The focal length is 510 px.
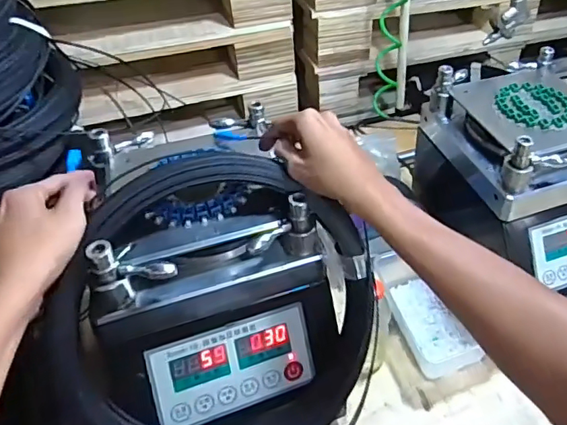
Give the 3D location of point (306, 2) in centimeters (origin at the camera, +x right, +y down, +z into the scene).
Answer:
(5.0, -44.0, 101.3)

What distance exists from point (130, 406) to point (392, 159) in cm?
49.0

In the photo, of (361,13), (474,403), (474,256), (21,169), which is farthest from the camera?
(361,13)

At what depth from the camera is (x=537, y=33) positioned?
121.5cm

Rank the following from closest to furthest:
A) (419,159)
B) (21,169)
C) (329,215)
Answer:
1. (329,215)
2. (21,169)
3. (419,159)

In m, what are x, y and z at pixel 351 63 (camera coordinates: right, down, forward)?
(0.154, -0.335, 1.092)

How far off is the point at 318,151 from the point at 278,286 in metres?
0.15

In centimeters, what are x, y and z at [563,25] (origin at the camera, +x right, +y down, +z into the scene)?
(77.6, -51.4, 124.7)

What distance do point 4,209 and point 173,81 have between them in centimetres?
60.2

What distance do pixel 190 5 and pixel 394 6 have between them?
0.43 meters

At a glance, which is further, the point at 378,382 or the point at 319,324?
the point at 378,382

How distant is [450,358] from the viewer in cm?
67.6

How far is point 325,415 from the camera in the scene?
0.56 meters

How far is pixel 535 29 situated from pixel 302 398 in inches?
44.34

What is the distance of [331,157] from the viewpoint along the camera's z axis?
0.47 m

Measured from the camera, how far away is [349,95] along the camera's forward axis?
1137 millimetres

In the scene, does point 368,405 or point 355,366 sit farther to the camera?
point 368,405

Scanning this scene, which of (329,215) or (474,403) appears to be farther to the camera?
(474,403)

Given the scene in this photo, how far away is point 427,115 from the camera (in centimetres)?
70.8

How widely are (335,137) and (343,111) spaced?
2.473 ft

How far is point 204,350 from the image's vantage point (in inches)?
21.47

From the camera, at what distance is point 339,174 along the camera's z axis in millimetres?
459

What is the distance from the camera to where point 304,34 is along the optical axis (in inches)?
42.96
